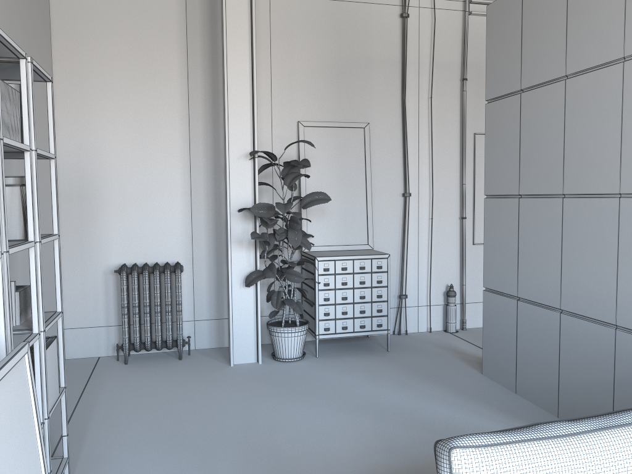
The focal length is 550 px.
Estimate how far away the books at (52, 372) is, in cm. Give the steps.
Edges: (49, 336), (52, 407)
True size: about 36.1 cm
Apparent size = sqrt((52 - 49)^2 + (407 - 336)^2) = 71 px
Distance from the camera = focal length * true size / apparent size = 550 * 36.1 / 71 = 279.6 cm
